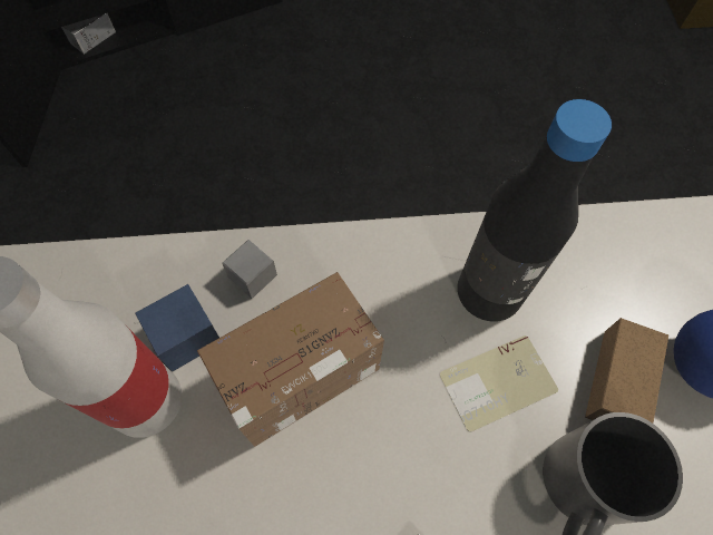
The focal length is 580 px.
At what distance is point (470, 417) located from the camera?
0.475m

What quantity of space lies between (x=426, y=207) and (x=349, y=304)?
113.3cm

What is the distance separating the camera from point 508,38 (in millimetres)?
1807

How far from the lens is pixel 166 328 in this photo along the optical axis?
459mm

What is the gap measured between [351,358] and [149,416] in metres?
0.156

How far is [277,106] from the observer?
167.7cm

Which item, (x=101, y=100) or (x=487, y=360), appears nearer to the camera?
(x=487, y=360)

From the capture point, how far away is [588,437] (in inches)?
18.37

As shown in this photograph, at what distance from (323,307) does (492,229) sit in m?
0.135

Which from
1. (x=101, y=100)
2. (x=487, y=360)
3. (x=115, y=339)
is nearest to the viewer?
(x=115, y=339)

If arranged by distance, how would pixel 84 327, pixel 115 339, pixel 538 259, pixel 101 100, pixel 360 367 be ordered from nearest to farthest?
pixel 84 327 < pixel 115 339 < pixel 538 259 < pixel 360 367 < pixel 101 100

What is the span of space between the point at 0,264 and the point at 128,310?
0.243 meters

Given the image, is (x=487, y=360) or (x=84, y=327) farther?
(x=487, y=360)

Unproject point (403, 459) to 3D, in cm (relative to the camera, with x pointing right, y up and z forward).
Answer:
(3.7, -15.2, 46.1)

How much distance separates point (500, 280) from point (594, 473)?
0.169 m

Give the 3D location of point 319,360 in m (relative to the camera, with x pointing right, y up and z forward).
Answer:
(-0.027, -0.066, 0.415)

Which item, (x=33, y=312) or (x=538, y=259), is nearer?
(x=33, y=312)

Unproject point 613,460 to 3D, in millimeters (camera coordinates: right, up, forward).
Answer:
(202, -152, 459)

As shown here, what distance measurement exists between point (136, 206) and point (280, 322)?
4.036 ft

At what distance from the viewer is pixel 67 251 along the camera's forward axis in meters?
0.537

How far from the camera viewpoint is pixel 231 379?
408 millimetres

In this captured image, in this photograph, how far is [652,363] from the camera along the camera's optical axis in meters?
0.462

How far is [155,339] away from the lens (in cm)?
45.5
